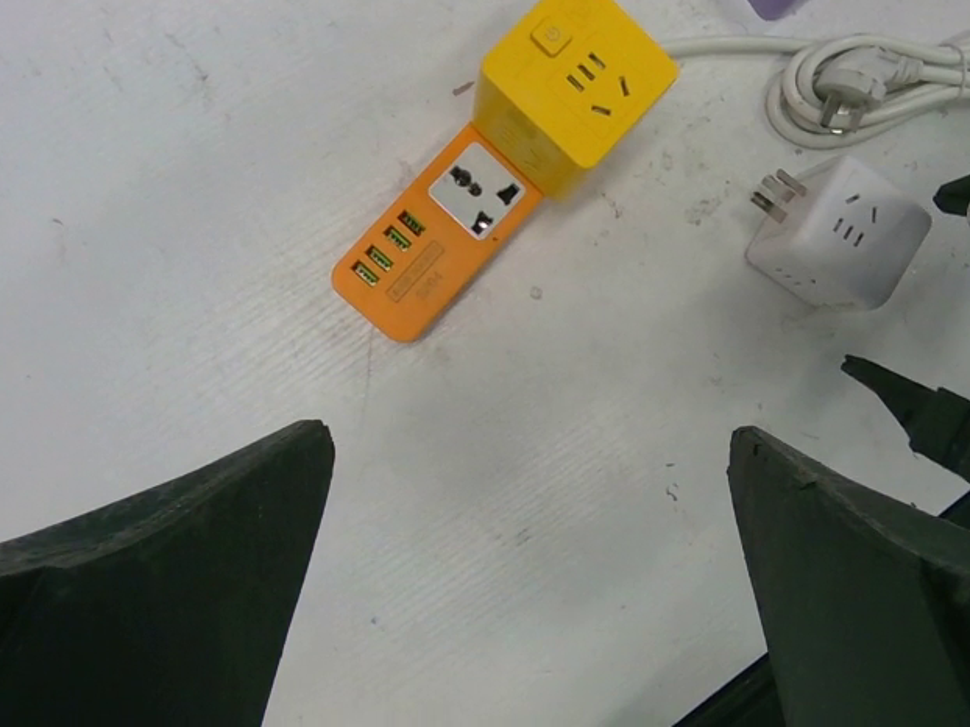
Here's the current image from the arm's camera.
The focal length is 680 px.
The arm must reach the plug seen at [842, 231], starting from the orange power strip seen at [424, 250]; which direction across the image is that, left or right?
Right.

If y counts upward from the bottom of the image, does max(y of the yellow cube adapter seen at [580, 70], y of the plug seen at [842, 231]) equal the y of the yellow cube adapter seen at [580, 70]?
Yes.

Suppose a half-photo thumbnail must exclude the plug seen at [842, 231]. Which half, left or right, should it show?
Left.

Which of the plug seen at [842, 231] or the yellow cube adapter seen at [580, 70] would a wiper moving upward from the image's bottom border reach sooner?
The plug.

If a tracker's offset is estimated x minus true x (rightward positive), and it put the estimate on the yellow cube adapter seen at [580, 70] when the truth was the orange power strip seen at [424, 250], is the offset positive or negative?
Positive.

